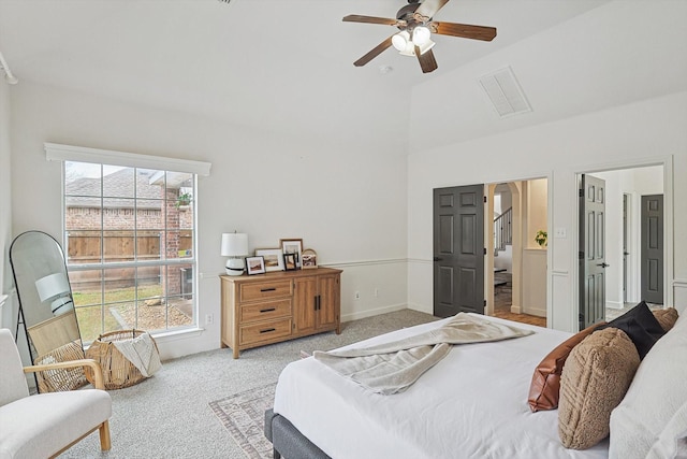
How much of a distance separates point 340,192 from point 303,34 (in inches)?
92.1

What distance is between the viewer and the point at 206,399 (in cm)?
284

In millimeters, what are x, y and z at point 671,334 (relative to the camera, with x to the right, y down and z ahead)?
(1304, 418, 1395)

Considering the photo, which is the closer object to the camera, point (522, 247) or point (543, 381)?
point (543, 381)

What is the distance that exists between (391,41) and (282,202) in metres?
2.55

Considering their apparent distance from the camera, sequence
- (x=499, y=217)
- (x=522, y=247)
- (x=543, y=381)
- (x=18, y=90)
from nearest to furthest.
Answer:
(x=543, y=381), (x=18, y=90), (x=522, y=247), (x=499, y=217)

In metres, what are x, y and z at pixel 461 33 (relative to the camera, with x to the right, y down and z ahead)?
(0.81, -1.34, 2.41)

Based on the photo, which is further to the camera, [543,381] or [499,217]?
[499,217]

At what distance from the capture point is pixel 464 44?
3516 mm

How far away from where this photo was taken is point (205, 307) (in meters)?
3.95

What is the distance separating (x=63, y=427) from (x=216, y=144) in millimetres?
2978

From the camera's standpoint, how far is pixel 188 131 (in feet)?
12.6

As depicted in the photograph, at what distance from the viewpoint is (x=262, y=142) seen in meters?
4.38

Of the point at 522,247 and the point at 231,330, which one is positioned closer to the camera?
the point at 231,330

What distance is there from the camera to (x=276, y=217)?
4504mm

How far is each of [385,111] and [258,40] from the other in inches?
82.6

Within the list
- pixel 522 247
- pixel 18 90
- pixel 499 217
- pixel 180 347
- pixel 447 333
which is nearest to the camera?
pixel 447 333

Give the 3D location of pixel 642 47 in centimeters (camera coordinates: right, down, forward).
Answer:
(262, -159, 308)

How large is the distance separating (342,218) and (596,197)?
3271mm

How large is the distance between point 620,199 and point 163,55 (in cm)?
683

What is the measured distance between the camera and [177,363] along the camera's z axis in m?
3.57

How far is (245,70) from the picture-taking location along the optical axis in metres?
3.50

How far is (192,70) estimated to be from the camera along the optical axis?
333 cm
